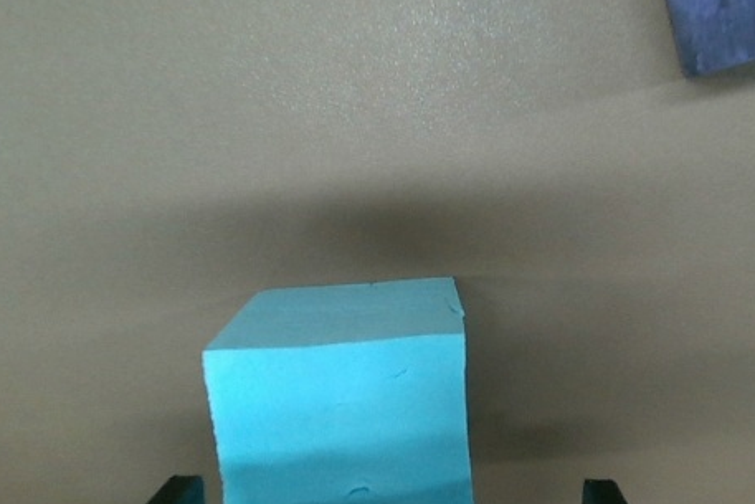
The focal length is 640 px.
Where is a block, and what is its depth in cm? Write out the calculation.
Position in the image: (334, 380)
Opposite edges: (215, 435), (464, 417)
Span in pixels = sqrt((464 - 215)^2 + (435 - 417)^2) = 250 px
True span: about 5.8 cm
Distance from the camera = focal length * true span / span in pixels = 640 * 5.8 / 250 = 14.8 cm
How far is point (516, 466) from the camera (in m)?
0.218
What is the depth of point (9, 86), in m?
0.189
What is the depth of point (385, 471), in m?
0.152
